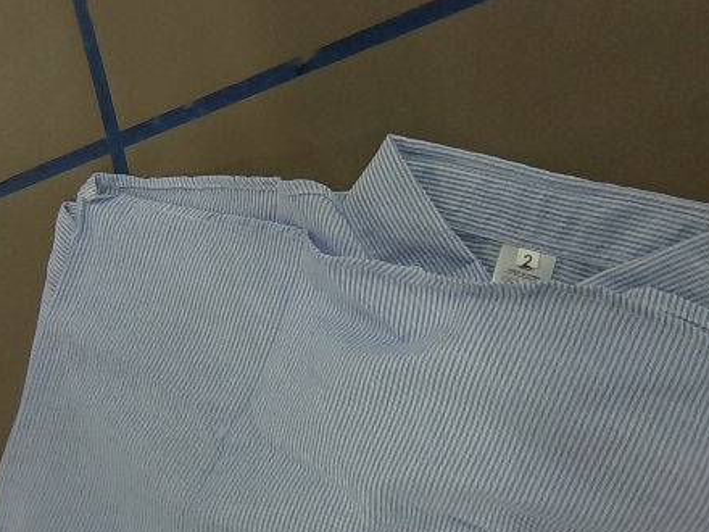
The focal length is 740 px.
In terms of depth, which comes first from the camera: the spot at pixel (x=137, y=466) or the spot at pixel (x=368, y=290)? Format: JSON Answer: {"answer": "spot at pixel (x=368, y=290)"}
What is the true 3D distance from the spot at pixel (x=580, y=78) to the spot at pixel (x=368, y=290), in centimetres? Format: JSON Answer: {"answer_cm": 13.6}
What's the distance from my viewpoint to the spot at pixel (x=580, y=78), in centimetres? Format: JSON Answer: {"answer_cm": 34.0}
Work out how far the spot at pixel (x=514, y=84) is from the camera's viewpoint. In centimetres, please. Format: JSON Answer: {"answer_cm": 35.0}
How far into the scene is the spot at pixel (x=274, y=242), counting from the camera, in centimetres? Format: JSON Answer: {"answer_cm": 37.0}
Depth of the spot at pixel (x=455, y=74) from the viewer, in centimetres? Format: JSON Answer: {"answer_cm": 36.0}
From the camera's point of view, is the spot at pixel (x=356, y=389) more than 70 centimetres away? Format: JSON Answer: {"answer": false}
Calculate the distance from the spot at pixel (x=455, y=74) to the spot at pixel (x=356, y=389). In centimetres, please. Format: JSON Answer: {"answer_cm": 15.7}
